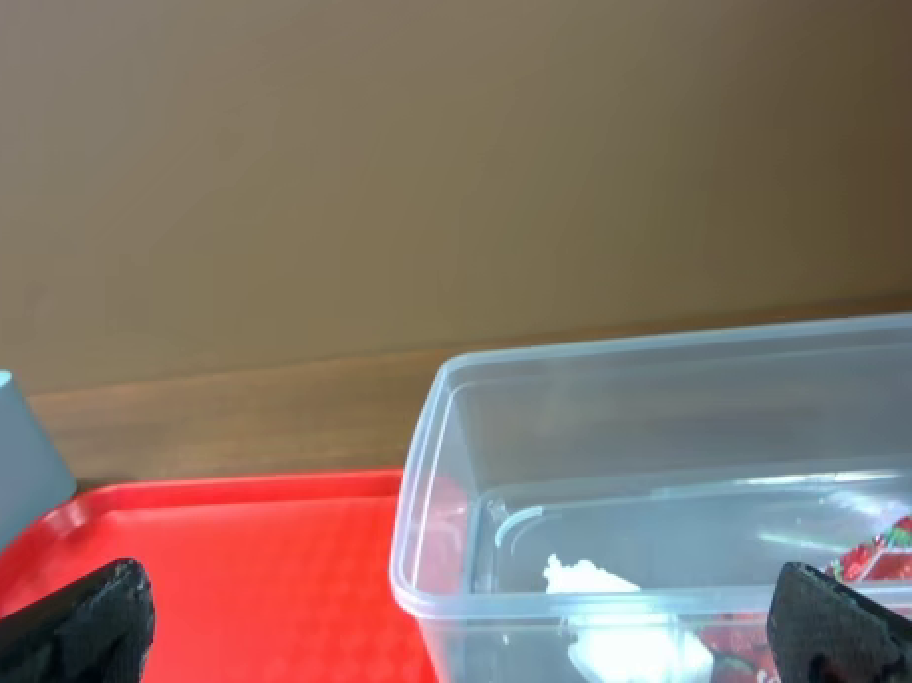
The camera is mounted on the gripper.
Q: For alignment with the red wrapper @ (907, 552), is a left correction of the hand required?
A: Nope.
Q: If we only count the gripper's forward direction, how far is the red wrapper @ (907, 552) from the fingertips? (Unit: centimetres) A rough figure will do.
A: 16 centimetres.
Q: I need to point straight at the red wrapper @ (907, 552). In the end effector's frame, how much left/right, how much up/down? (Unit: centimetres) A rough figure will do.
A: Right: 20 centimetres, down: 13 centimetres.
